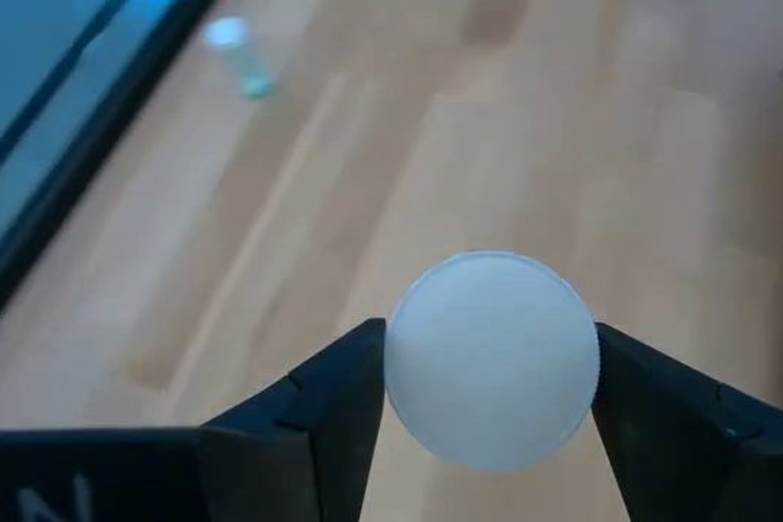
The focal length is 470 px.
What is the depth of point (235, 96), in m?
0.406
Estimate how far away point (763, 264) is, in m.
0.331
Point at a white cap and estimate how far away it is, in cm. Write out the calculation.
Pixel: (490, 335)
Edge pixels: (481, 469), (502, 253)
Size in the image = √((502 - 481)² + (469 - 253)²) = 217 px
Real size ≈ 4.4 cm
Depth = focal length · real size / size in the image = 470 · 4.4 / 217 = 9.5 cm
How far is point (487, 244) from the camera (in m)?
0.346
